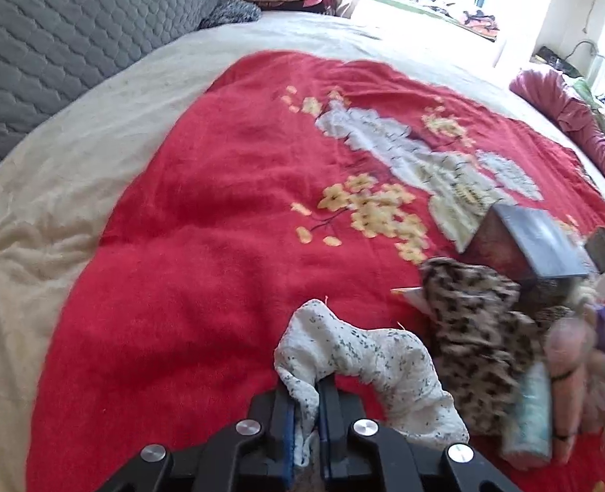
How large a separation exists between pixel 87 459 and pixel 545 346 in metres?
0.258

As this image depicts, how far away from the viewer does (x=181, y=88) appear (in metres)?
0.394

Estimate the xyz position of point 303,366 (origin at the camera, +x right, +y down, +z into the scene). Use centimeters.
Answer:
(0.0, 4.0, 9.6)

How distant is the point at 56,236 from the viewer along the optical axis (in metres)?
0.191

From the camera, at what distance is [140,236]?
0.204 m

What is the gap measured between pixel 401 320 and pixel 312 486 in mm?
124

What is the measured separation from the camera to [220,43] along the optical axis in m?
0.619

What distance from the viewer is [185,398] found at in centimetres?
12.9

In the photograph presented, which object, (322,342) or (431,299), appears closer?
(322,342)

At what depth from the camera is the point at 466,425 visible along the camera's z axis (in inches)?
4.63

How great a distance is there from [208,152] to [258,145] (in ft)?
0.164

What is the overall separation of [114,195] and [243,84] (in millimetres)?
250

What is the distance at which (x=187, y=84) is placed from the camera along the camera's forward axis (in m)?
0.406

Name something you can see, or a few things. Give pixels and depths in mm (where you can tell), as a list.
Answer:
- white floral cloth scrunchie [375,353]: 105 mm
- red blanket [210,218]: 220 mm
- grey quilted headboard [36,49]

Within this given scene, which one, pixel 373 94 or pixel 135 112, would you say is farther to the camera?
pixel 373 94

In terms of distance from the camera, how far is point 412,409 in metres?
0.097

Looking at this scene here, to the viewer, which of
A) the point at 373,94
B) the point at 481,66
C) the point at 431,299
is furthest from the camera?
the point at 481,66

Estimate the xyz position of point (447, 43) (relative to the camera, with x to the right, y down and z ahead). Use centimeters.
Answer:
(132.1, -196.7, 219.2)
